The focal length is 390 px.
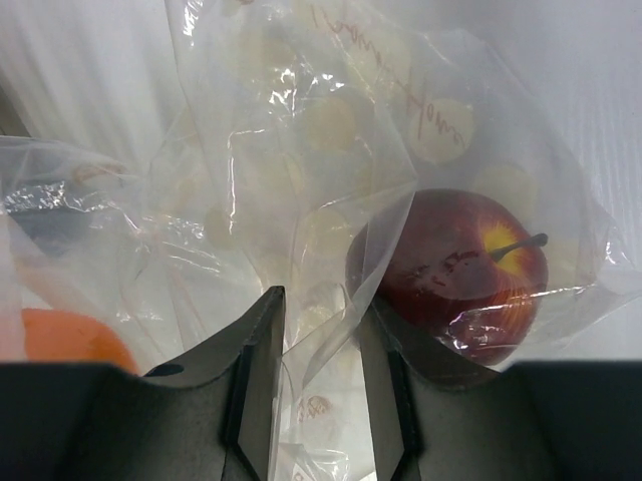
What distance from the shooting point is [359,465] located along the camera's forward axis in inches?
10.46

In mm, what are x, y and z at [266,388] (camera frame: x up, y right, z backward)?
(-36, -15, -98)

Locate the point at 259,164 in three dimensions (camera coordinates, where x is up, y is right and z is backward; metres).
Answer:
(0.047, -0.038, -0.229)

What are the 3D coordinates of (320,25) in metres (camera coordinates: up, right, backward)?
(0.109, -0.002, -0.194)

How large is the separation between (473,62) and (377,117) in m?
0.051

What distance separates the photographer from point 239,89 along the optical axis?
218 mm

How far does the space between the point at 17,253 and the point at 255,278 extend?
16.6 cm

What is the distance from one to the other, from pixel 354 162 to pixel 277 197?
0.051 meters

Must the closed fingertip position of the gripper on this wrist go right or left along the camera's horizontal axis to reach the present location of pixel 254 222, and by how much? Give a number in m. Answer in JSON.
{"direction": "left", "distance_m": 0.041}

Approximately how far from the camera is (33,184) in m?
0.264

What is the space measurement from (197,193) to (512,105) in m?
0.182

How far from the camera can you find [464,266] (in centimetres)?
15.1

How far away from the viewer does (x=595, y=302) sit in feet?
0.629

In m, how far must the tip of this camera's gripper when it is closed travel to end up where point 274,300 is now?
0.028

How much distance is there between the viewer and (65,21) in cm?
23.5

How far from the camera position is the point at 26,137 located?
27.2 centimetres

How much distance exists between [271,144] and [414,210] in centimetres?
9.8

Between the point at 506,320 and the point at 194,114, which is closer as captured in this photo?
the point at 506,320

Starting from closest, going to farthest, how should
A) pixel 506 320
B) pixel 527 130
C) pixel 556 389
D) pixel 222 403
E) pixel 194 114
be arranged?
pixel 556 389 < pixel 222 403 < pixel 506 320 < pixel 527 130 < pixel 194 114

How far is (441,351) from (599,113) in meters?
0.149

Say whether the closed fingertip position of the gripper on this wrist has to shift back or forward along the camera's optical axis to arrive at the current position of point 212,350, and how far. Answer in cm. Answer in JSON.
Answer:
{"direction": "back", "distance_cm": 6.3}

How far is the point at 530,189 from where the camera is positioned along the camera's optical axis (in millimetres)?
190

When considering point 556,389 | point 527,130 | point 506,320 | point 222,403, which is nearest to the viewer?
point 556,389

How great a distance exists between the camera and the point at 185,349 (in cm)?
28.3

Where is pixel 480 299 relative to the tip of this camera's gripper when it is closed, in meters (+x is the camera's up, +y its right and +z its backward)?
(-0.001, 0.061, 0.000)

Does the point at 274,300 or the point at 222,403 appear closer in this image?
the point at 222,403
